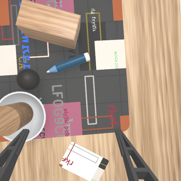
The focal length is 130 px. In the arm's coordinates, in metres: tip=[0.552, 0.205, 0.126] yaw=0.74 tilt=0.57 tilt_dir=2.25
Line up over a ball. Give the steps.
Ball: pixel (28, 79)
Where the gripper would land: (73, 114)
Offset right in the picture ~ -0.075 m
Offset up in the picture ~ 0.065 m
Picture right, in the arm's axes = (cos(yaw), sin(yaw)) = (cos(0.74), sin(0.74)) = (0.738, 0.674)
Picture up, in the arm's axes = (-sin(yaw), cos(yaw)) = (-0.674, 0.738)
Move = offset right * picture right + offset up * picture up = -0.075 * (0.738, 0.674) + 0.065 * (-0.674, 0.738) = (-0.099, -0.003) m
Target = tip + move = (0.552, 0.205) + (-0.099, -0.003) = (0.453, 0.202) m
Distance to move = sqrt((-0.099)**2 + (-0.003)**2) = 0.099 m
Already lined up (within 0.02 m)? 0.099 >= 0.02, so no
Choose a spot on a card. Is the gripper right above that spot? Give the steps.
Card: pixel (83, 162)
Where the gripper would land: (73, 114)
Offset right in the picture ~ 0.020 m
Offset up in the picture ~ -0.097 m
Picture right, in the arm's axes = (cos(yaw), sin(yaw)) = (cos(0.74), sin(0.74)) = (0.738, 0.674)
Picture up, in the arm's axes = (-sin(yaw), cos(yaw)) = (-0.674, 0.738)
Move = offset right * picture right + offset up * picture up = 0.020 * (0.738, 0.674) + (-0.097) * (-0.674, 0.738) = (0.080, -0.058) m
Target = tip + move = (0.552, 0.205) + (0.080, -0.058) = (0.632, 0.147) m
Distance to move = sqrt(0.080**2 + (-0.058)**2) = 0.099 m
Lined up (within 0.02 m)? 0.099 >= 0.02, so no
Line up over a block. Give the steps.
Block: pixel (48, 24)
Where the gripper would land: (73, 114)
Offset right in the picture ~ -0.040 m
Offset up in the picture ~ 0.152 m
Picture right, in the arm's axes = (cos(yaw), sin(yaw)) = (cos(0.74), sin(0.74)) = (0.738, 0.674)
Picture up, in the arm's axes = (-sin(yaw), cos(yaw)) = (-0.674, 0.738)
Move = offset right * picture right + offset up * picture up = -0.040 * (0.738, 0.674) + 0.152 * (-0.674, 0.738) = (-0.132, 0.085) m
Target = tip + move = (0.552, 0.205) + (-0.132, 0.085) = (0.420, 0.290) m
Distance to move = sqrt((-0.132)**2 + 0.085**2) = 0.157 m
Already lined up (within 0.02 m)? 0.157 >= 0.02, so no
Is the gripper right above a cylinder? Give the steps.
Cylinder: pixel (10, 118)
Where the gripper would land: (73, 114)
Offset right in the picture ~ -0.091 m
Offset up in the picture ~ 0.006 m (measured in the arm's xy plane; from this camera angle, the point appears below the landing spot)
Picture right, in the arm's axes = (cos(yaw), sin(yaw)) = (cos(0.74), sin(0.74)) = (0.738, 0.674)
Picture up, in the arm's axes = (-sin(yaw), cos(yaw)) = (-0.674, 0.738)
Move = offset right * picture right + offset up * picture up = -0.091 * (0.738, 0.674) + 0.006 * (-0.674, 0.738) = (-0.071, -0.057) m
Target = tip + move = (0.552, 0.205) + (-0.071, -0.057) = (0.481, 0.148) m
Distance to move = sqrt((-0.071)**2 + (-0.057)**2) = 0.091 m
Lined up (within 0.02 m)? 0.091 >= 0.02, so no
